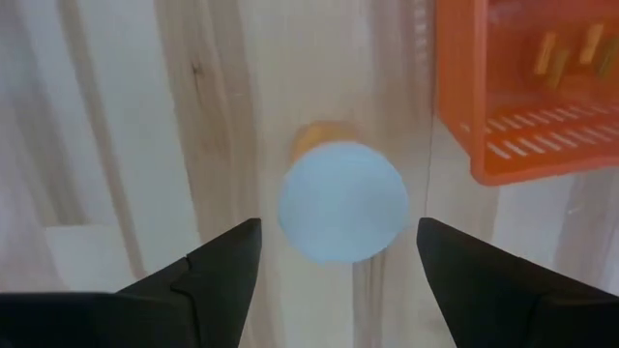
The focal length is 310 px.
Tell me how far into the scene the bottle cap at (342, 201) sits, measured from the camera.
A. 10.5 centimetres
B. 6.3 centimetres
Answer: A.
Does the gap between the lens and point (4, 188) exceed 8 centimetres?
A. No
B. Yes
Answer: B.
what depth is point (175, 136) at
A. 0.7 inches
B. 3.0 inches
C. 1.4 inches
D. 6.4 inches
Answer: D.
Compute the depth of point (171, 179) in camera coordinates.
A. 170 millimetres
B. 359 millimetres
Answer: A.
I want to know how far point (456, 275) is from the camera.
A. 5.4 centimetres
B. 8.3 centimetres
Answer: B.
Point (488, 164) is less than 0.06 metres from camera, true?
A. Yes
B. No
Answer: B.
